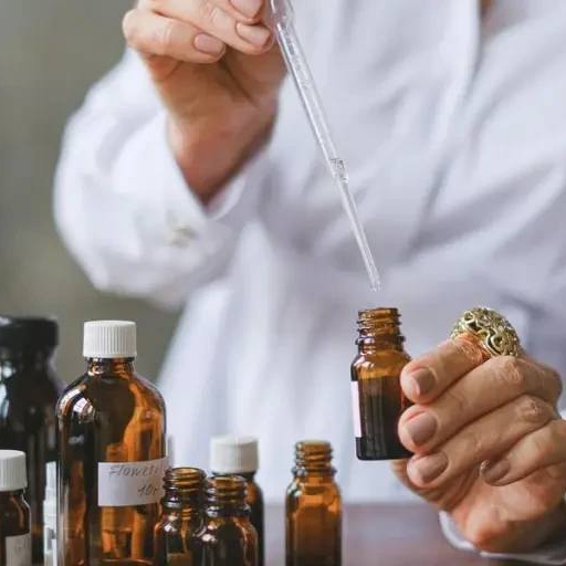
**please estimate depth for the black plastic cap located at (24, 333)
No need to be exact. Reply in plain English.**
Seen from the camera, the black plastic cap located at (24, 333) lies at a depth of 66 cm.

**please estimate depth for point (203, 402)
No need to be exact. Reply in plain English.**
Seen from the camera, point (203, 402) lies at a depth of 83 cm.

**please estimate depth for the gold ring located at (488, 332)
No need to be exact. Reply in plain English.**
Seen from the camera, the gold ring located at (488, 332) lies at a depth of 61 cm.

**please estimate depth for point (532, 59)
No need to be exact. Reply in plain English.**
Seen from the camera, point (532, 59) lies at a depth of 77 cm.

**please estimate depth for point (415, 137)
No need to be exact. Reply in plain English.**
Seen from the camera, point (415, 137) lies at a depth of 79 cm.

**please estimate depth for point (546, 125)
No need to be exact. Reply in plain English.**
Seen from the camera, point (546, 125) lies at a depth of 77 cm.

